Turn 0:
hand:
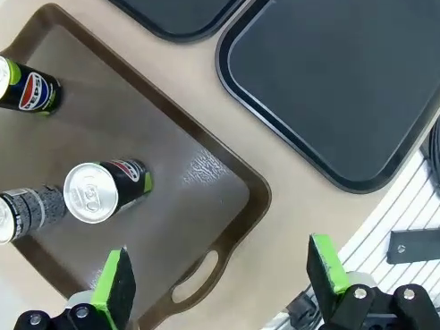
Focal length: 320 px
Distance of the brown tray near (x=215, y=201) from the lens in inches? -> Around 14.8 inches
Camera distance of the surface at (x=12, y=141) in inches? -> Around 15.0 inches
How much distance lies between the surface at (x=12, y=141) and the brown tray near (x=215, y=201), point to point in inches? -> Around 11.4 inches
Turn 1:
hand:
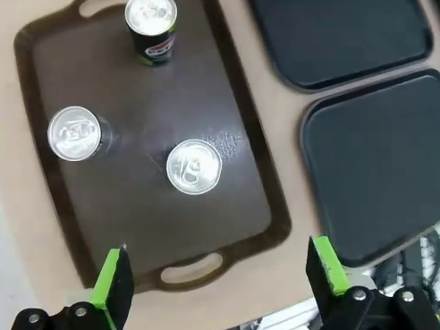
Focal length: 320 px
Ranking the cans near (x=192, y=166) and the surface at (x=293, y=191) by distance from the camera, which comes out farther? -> The surface at (x=293, y=191)
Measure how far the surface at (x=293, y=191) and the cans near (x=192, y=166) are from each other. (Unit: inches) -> Around 7.8 inches
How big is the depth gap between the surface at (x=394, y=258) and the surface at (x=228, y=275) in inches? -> Around 7.7 inches
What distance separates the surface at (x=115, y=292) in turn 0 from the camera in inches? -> Around 3.9 inches
